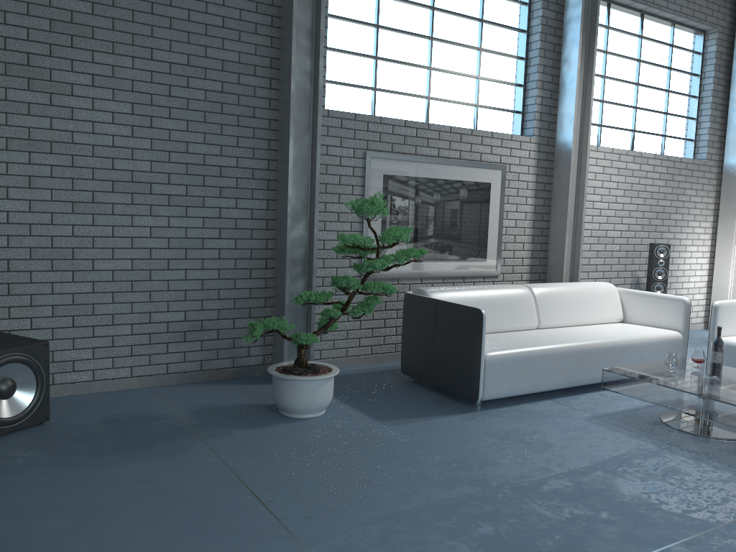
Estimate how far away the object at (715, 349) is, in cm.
399.0
